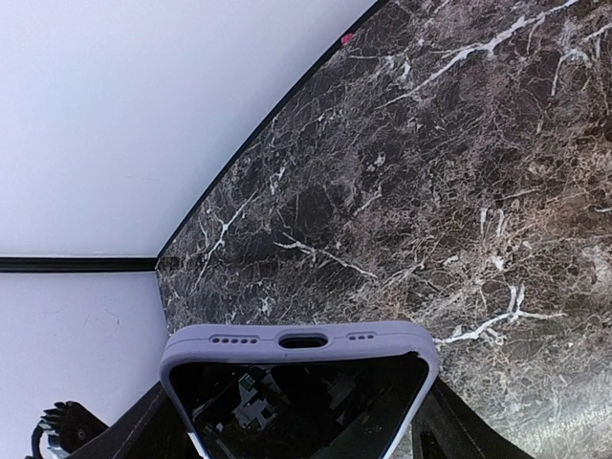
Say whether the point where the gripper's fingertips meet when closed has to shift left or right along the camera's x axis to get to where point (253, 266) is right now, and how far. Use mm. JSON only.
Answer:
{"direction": "left", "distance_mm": 66}

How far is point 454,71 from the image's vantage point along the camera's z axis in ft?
0.910

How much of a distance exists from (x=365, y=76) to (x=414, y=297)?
0.256 m

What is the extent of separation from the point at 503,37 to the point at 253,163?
38.6cm

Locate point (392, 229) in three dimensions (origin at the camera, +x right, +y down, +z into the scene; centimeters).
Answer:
(9.9, -0.1, 33.0)

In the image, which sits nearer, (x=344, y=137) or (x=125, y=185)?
(x=344, y=137)

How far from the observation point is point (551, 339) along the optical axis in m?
0.209

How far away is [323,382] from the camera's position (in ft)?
0.251

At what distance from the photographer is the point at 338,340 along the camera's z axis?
2.93 inches

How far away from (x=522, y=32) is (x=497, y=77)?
5.9 cm

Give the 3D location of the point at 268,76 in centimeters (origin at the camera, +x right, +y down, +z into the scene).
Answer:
(-4.1, -21.9, 43.1)

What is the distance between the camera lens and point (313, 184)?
0.412 metres

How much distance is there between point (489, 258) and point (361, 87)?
0.240 meters

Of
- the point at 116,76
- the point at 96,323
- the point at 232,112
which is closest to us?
the point at 116,76

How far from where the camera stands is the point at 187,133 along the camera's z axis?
1.580ft

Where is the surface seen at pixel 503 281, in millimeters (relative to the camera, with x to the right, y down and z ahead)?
(181, 45, 246)

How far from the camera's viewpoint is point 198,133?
19.30 inches

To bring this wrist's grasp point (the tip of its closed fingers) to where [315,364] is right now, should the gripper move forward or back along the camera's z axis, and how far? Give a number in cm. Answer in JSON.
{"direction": "back", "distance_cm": 2.0}

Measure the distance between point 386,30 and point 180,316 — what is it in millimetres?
666

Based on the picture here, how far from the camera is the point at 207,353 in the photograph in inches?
2.77

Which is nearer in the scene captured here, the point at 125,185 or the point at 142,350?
the point at 125,185

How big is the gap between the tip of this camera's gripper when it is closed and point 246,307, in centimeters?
42.5

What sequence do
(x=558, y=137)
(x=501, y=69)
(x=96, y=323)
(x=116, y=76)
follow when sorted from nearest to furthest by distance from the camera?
(x=558, y=137)
(x=501, y=69)
(x=116, y=76)
(x=96, y=323)

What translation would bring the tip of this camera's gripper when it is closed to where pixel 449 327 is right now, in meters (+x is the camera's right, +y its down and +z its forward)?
(0.145, 0.041, 0.185)

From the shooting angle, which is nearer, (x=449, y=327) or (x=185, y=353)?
(x=185, y=353)

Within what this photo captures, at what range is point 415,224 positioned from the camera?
1.023 ft

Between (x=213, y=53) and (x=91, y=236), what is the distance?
0.505 metres
